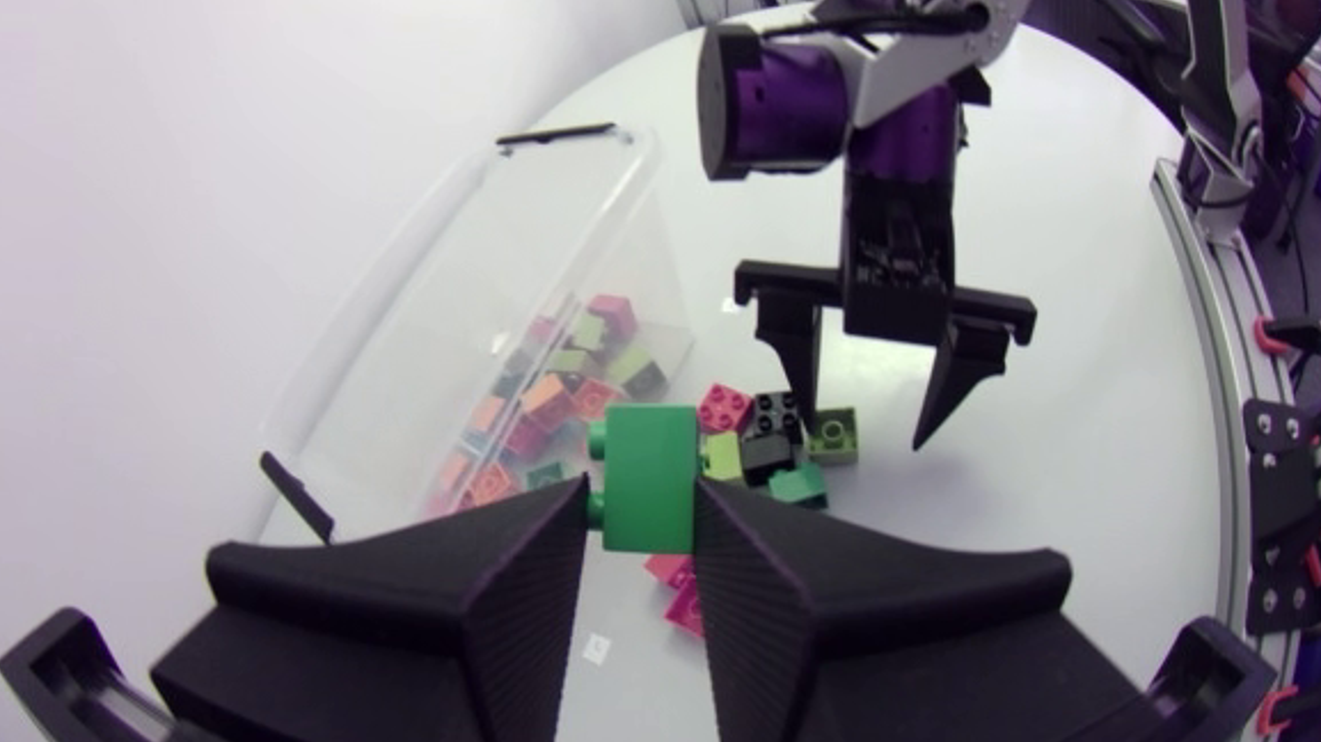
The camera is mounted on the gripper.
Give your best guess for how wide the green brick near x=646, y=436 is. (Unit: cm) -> Just about 1.7 cm.
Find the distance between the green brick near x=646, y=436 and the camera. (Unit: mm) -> Roughly 101 mm from the viewpoint.
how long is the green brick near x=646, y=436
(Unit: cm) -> It's 2.9 cm long.
